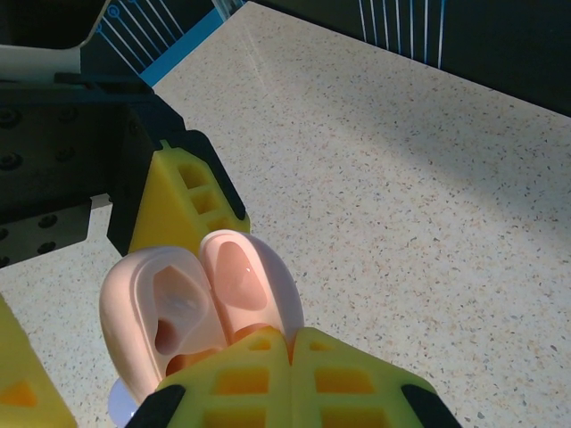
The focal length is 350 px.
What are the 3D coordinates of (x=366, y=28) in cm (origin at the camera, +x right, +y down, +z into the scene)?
(9.9, -23.6, 43.1)

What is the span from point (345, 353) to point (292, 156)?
341 millimetres

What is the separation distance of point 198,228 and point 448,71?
1.231 ft

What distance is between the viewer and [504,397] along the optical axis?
0.239m

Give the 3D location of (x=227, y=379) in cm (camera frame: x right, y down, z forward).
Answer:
(-1.2, 3.3, 7.0)

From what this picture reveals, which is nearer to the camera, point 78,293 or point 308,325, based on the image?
point 308,325

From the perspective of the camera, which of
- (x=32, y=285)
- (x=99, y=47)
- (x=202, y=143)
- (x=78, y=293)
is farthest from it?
(x=99, y=47)

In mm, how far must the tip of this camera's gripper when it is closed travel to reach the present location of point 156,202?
69

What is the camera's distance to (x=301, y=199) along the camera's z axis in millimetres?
371

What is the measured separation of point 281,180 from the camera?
15.41 inches

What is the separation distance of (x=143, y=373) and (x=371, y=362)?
5.2 centimetres

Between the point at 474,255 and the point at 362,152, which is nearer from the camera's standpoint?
the point at 474,255

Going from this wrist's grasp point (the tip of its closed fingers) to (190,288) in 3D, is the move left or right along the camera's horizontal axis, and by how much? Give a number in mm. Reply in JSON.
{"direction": "left", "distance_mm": 26}

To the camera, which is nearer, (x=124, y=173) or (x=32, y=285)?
(x=124, y=173)

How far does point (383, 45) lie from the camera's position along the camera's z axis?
43.0 cm

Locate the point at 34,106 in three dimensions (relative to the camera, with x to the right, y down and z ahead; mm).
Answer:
(-74, -32, 101)

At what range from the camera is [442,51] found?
36.9cm

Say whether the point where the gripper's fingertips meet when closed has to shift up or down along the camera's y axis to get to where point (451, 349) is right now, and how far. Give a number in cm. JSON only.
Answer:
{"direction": "down", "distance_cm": 6.6}

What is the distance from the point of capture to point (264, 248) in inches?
3.38

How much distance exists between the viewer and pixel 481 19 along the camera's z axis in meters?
0.310

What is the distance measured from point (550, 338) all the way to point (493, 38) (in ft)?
0.849

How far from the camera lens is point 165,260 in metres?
0.082

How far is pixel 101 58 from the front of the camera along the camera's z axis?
1.876 feet

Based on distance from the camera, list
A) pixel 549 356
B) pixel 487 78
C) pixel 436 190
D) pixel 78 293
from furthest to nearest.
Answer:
pixel 78 293, pixel 487 78, pixel 436 190, pixel 549 356

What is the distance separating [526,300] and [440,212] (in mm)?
95

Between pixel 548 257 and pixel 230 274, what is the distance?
28.2 centimetres

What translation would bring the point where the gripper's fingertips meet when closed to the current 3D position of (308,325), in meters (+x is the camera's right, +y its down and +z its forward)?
(0.018, 0.060, 0.215)
